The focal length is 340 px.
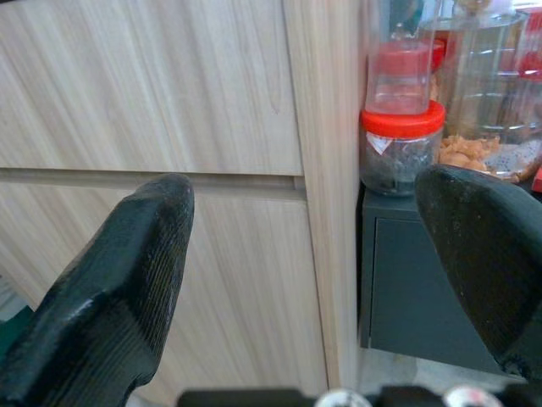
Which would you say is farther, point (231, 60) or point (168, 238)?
point (231, 60)

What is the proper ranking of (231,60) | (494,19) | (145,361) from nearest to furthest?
(145,361)
(231,60)
(494,19)

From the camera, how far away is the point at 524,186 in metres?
0.439

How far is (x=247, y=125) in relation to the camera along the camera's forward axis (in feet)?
0.838

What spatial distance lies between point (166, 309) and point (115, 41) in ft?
0.790

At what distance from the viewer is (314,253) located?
1.009ft

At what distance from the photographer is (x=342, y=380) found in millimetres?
440

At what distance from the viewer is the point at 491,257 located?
68 mm

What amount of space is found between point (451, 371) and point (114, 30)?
0.913m

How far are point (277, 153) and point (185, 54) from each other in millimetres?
95

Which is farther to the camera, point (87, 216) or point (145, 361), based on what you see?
point (87, 216)

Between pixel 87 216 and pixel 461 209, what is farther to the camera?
pixel 87 216

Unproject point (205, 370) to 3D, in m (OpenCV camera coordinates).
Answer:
(-0.102, 0.267, 0.529)

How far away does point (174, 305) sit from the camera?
79 mm

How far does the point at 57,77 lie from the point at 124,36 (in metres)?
0.086

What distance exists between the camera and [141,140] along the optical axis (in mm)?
296

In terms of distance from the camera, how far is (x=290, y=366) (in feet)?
1.435

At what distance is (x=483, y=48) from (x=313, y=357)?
0.418 m

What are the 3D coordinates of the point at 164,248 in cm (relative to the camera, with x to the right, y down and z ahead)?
(-2.1, 1.0, 6.9)

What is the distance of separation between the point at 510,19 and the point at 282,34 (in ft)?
1.035

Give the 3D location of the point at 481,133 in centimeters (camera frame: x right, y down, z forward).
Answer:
(27.6, -8.5, 44.2)

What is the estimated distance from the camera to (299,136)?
9.76 inches

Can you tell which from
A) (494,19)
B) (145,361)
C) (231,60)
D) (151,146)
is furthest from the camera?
(494,19)
